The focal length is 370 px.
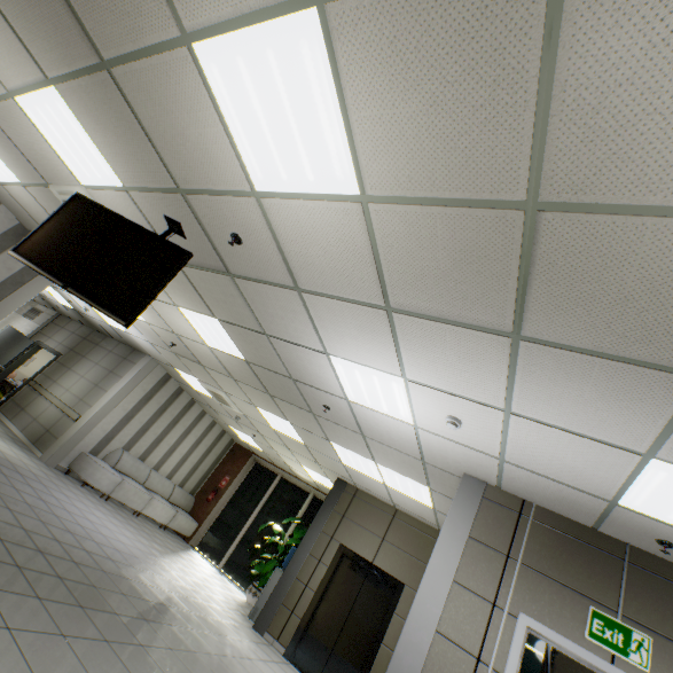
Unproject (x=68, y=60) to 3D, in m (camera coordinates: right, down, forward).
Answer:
(-2.14, -2.21, 2.94)

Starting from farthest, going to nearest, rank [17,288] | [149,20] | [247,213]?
[17,288] > [247,213] > [149,20]

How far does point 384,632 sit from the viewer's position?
261 inches

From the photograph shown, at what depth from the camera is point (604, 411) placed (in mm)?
2629

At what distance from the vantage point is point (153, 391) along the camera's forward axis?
10.4 m

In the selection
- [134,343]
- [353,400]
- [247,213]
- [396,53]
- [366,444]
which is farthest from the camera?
[134,343]

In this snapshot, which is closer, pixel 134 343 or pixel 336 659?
pixel 336 659

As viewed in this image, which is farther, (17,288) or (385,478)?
(17,288)

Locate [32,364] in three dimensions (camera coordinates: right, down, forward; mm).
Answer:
(-14745, 1326, 17962)

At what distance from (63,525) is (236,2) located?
264 inches

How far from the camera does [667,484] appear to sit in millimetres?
2843

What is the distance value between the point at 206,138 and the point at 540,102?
2.25m

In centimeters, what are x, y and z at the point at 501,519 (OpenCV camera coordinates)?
(193, 214, 428)

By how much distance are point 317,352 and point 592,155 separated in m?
3.30

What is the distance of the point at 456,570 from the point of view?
4.07 m

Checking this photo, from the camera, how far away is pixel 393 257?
8.62 ft

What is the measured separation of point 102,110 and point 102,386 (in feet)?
28.0

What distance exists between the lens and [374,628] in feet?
22.3

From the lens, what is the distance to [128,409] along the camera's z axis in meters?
9.91

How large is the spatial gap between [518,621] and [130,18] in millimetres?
5916

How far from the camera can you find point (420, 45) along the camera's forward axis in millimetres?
1615

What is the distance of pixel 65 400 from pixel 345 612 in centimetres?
869

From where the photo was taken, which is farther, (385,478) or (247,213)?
(385,478)
